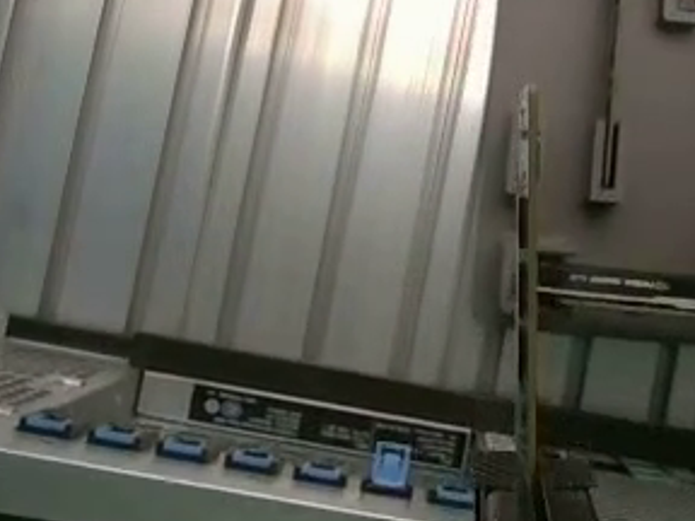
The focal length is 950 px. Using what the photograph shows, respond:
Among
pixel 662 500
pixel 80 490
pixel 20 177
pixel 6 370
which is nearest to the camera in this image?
pixel 80 490

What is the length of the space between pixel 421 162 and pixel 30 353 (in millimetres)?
184

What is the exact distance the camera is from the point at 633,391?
424 mm

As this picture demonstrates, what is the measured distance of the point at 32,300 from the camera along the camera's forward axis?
1.456ft

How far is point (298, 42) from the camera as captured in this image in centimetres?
43.4

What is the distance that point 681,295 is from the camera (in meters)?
0.34

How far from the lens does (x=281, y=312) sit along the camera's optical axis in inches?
17.03

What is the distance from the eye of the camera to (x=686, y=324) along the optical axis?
0.41 metres

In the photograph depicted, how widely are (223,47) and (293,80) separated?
3.6 centimetres

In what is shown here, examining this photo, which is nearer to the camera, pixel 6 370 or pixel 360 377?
pixel 6 370

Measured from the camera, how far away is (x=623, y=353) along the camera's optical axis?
1.394ft

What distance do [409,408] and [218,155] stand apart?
0.464ft

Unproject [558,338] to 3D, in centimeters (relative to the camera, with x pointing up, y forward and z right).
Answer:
(-3.6, 42.7, 9.6)

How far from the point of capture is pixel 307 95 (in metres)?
0.43

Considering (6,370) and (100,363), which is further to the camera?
(100,363)

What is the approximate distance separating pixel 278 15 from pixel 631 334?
21.6 cm

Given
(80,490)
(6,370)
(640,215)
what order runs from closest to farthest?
(80,490)
(6,370)
(640,215)

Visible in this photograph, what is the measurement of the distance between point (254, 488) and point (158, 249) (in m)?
0.19

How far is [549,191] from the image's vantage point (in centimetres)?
41.5

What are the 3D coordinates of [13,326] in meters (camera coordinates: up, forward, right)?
(-0.028, 0.439, -0.144)

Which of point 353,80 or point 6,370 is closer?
point 6,370

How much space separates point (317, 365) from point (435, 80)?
137 mm

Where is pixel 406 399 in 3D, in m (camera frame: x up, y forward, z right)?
(-0.059, 0.416, 0.026)
